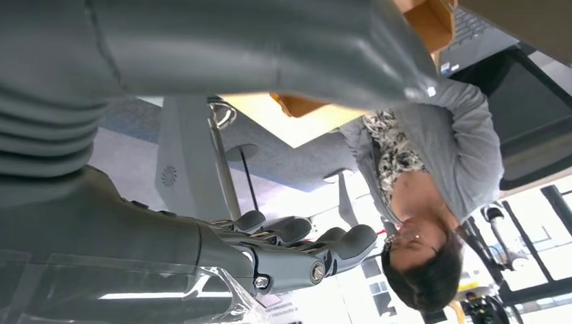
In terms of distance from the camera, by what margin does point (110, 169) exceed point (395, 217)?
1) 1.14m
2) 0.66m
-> 1) 1.14m
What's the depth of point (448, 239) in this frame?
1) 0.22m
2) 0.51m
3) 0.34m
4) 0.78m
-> 4) 0.78m
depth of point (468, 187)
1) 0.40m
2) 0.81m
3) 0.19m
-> 2) 0.81m
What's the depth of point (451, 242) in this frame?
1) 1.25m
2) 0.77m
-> 2) 0.77m
